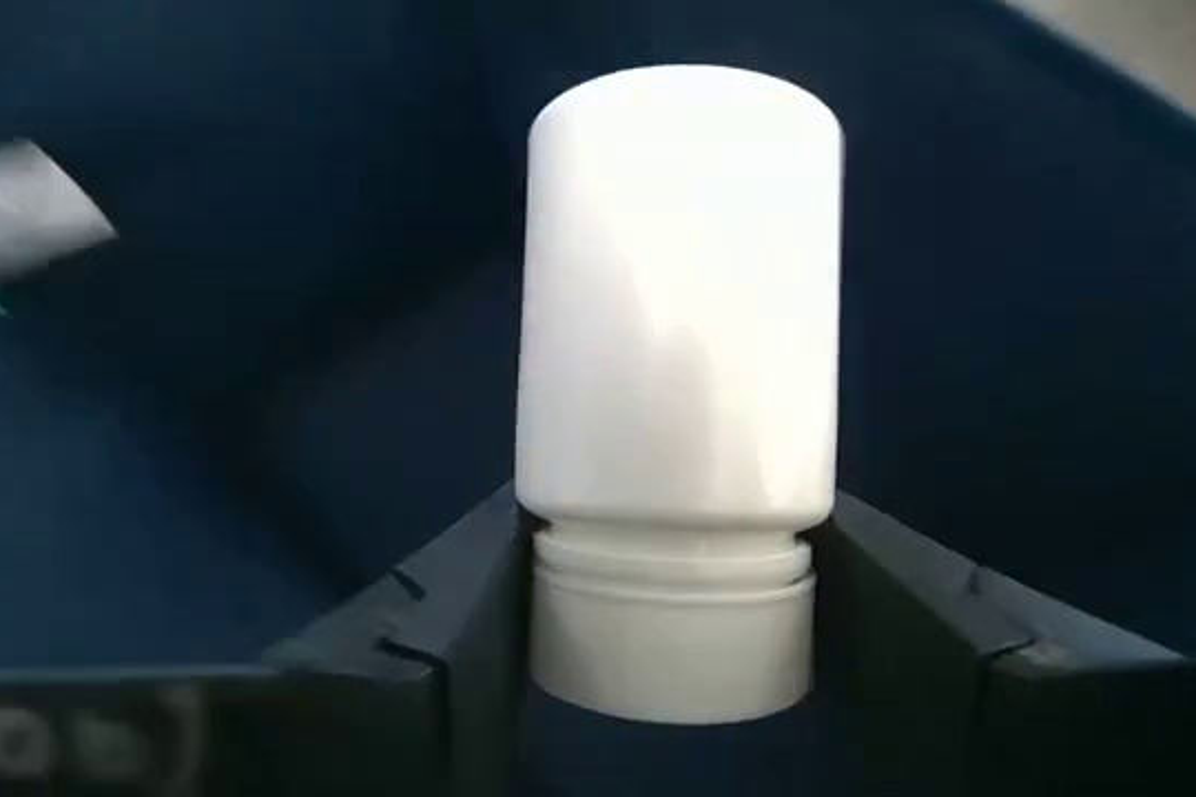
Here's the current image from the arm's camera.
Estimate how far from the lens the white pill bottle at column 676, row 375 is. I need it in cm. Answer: Roughly 8.2 cm from the viewpoint.
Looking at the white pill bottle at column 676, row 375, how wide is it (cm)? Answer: Something like 4.1 cm.
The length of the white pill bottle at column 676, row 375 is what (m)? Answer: 0.075 m end to end.
